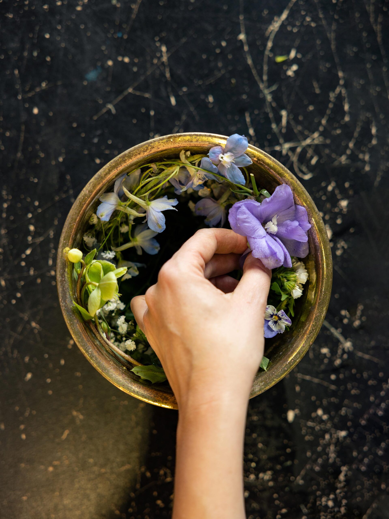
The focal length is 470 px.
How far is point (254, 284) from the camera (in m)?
0.352
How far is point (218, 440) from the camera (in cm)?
31.4
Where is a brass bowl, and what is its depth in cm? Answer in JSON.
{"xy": [266, 178], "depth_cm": 39.3}
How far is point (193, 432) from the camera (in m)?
0.320
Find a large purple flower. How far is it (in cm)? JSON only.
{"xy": [273, 227], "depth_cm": 36.8}
